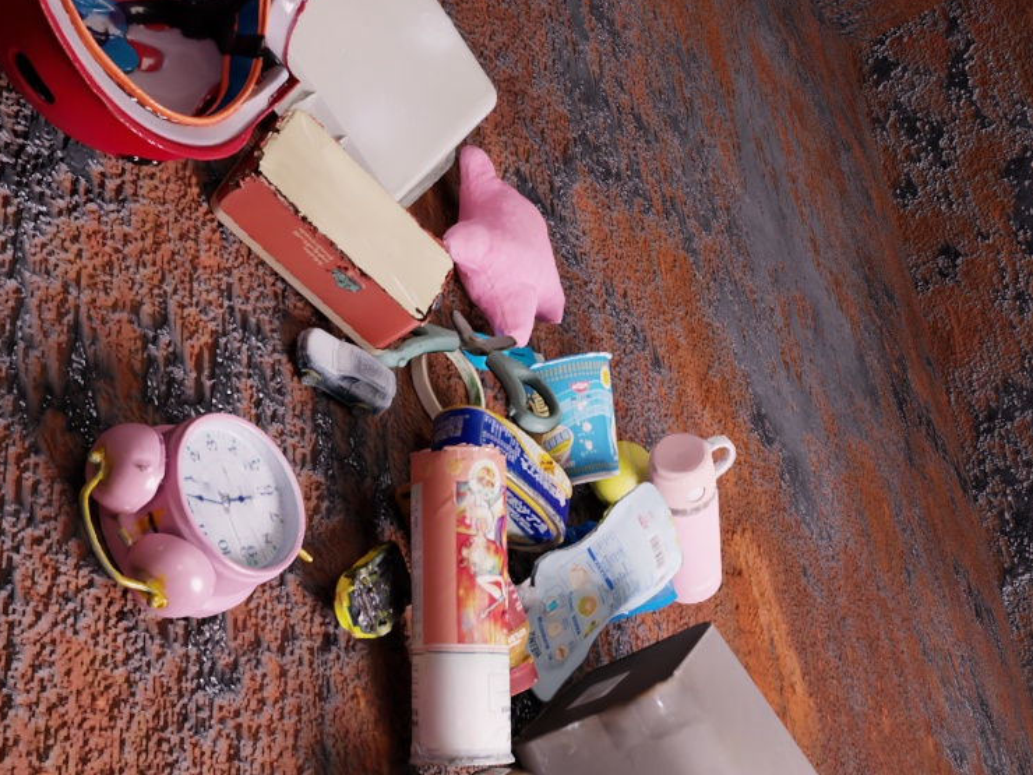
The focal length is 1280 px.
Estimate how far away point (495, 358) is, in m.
1.00
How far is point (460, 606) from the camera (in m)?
0.85
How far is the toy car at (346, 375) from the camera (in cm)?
93.6
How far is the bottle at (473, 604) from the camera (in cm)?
95.8
